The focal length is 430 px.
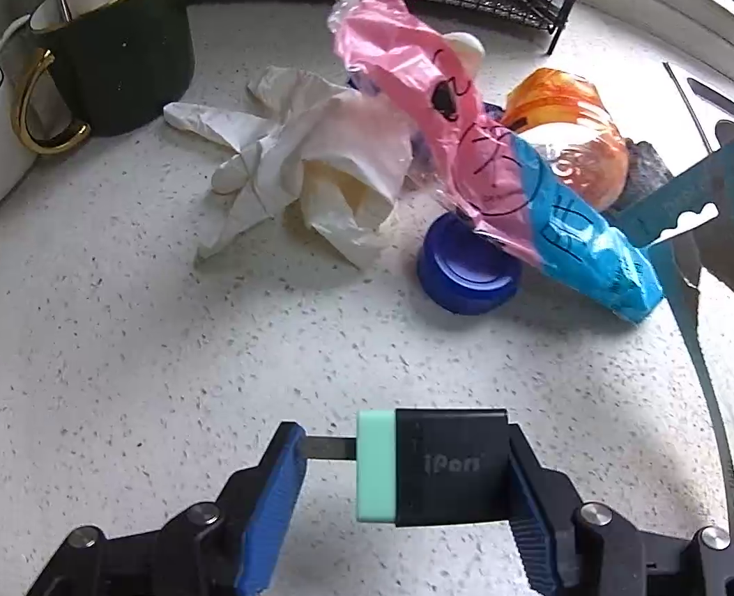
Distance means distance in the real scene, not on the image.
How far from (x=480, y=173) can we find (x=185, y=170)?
5.80 inches

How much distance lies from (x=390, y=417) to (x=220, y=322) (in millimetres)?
103

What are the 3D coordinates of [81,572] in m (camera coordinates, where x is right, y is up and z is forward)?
(-0.052, -0.048, 0.051)

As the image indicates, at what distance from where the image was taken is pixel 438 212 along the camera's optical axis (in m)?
0.195

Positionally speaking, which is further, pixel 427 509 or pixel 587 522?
pixel 427 509

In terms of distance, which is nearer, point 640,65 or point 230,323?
point 230,323

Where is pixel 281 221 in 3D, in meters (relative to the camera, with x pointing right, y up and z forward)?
(-0.039, 0.035, 0.189)

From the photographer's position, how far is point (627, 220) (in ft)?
0.502

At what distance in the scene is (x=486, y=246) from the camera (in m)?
0.170

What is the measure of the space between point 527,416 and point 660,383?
0.077 meters

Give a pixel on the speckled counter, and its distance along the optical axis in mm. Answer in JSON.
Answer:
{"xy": [111, 340], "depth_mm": 164}

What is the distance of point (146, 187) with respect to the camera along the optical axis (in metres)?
0.195

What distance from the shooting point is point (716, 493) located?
14.5 centimetres

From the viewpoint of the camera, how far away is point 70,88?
0.560ft

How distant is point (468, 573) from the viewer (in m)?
0.135

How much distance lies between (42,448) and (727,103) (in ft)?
1.978

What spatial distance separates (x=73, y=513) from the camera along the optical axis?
0.436 ft

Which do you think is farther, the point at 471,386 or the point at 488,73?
the point at 488,73
